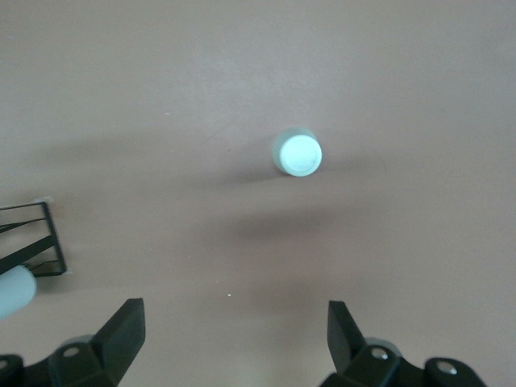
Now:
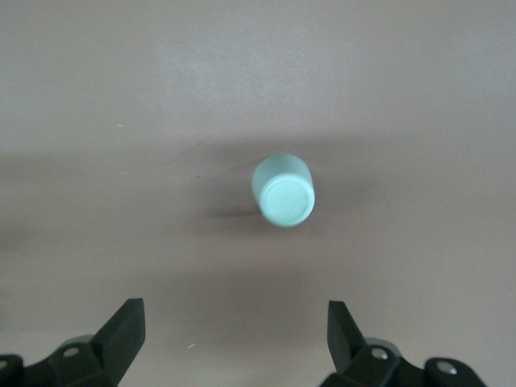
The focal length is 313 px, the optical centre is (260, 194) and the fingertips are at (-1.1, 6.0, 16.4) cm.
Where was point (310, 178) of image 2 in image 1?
[317, 142]
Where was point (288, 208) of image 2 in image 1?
[301, 161]
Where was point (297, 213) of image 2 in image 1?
[309, 164]
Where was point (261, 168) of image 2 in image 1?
[279, 138]
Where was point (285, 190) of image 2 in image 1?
[298, 146]
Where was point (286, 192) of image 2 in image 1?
[300, 148]
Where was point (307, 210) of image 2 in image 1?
[316, 162]
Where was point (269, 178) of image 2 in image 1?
[286, 139]
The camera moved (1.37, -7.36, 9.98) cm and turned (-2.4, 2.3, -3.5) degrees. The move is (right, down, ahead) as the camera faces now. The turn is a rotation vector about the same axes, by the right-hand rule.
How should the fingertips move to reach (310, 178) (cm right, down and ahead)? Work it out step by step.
In image 1: (317, 142)
Lens distortion: small
With the camera's turn undone = (317, 142) rotated by (2.4, -2.3, 3.5) degrees = (308, 132)
Disparity in y = 132 - 178 = -46 px
Pixels from centre = 132 - 194 = -62 px
Depth = (focal length * move down - pixels from centre * move ahead) / disparity = (313 * (-7.36) - (-62) * 9.98) / (-46) = (-2303.68 - (-618.76)) / (-46) = -1684.92 / (-46) = 36.6 cm
Right of the camera = (x - centre x) * depth / focal length = (310 - 260) * 36.6 / 313 = 5.8 cm
Down from the camera = (y - centre y) * depth / focal length = (178 - 194) * 36.6 / 313 = -1.9 cm
From the fingertips = (right, down, depth) - fingertips = (5.8, -1.9, 36.6) - (-1.1, 6.0, 16.4) = (6.9, -7.9, 20.2) cm
Between the fingers? no
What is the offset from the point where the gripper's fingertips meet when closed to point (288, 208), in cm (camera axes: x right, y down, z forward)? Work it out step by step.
In image 1: (301, 161)
Lens distortion: small
With the camera's turn undone = (301, 161) rotated by (2.4, -2.3, 3.5) degrees = (291, 150)
Disparity in y = 150 - 208 = -58 px
Pixels from centre = 150 - 194 = -44 px
Depth = (focal length * move down - pixels from centre * move ahead) / disparity = (313 * (-7.36) - (-44) * 9.98) / (-58) = (-2303.68 - (-439.12)) / (-58) = -1864.56 / (-58) = 32.1 cm
Right of the camera = (x - centre x) * depth / focal length = (288 - 260) * 32.1 / 313 = 2.9 cm
Down from the camera = (y - centre y) * depth / focal length = (208 - 194) * 32.1 / 313 = 1.4 cm
From the fingertips = (right, down, depth) - fingertips = (2.9, 1.4, 32.1) - (-1.1, 6.0, 16.4) = (4.0, -4.6, 15.7) cm
Between the fingers? no
